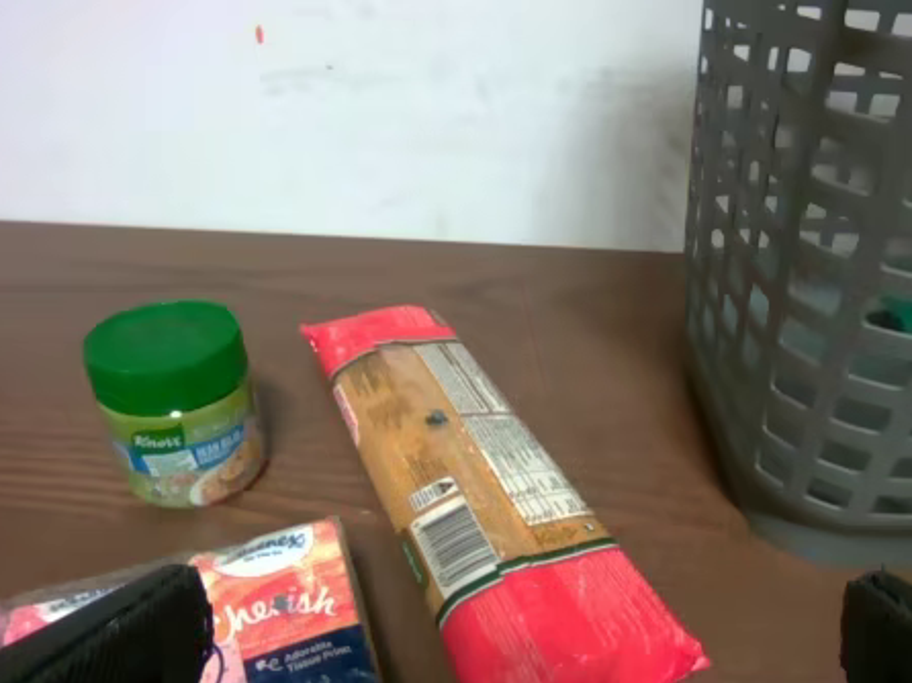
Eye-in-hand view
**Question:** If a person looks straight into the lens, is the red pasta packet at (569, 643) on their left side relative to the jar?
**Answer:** yes

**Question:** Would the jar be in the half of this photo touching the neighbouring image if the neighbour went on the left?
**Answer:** yes

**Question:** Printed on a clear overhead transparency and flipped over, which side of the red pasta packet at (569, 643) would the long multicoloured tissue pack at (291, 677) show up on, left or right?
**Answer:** right

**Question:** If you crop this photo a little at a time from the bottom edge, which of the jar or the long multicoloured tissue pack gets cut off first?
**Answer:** the long multicoloured tissue pack

